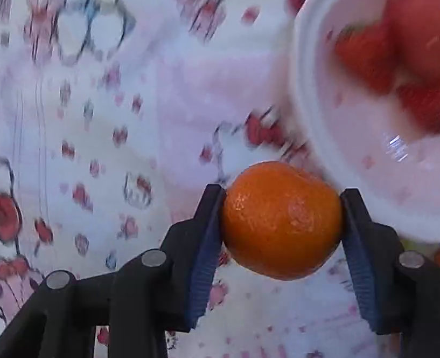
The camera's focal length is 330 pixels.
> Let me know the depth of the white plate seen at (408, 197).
177 mm, roughly.
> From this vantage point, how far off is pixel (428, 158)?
About 186 mm.
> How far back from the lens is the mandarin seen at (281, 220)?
Its depth is about 105 mm.
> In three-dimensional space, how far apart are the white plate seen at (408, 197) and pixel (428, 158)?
About 35 mm, straight-line.
